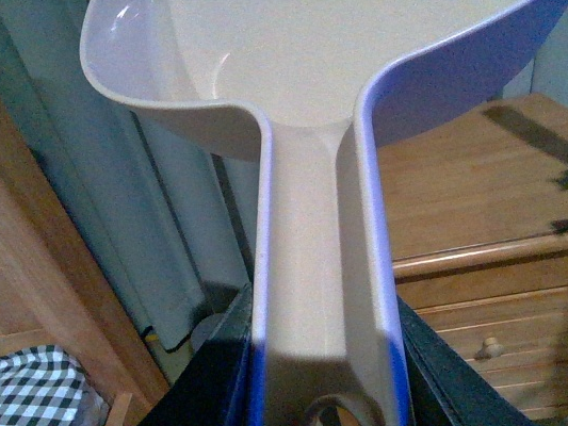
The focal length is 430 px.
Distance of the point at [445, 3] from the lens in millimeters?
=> approx. 192 mm
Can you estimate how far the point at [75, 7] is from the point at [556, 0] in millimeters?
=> approx. 765 mm
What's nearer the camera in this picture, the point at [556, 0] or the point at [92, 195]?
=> the point at [556, 0]
